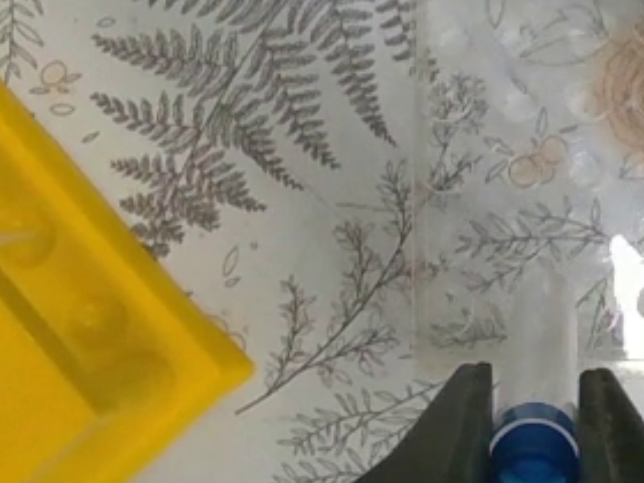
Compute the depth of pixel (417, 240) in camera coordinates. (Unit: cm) roughly 30 centimeters
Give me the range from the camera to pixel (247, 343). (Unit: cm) roughly 31 centimeters
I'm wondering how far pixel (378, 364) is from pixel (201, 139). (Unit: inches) roughly 3 inches
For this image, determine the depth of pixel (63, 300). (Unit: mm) roughly 306 millimeters
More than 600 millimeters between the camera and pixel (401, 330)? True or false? false
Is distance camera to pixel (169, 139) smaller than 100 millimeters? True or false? false
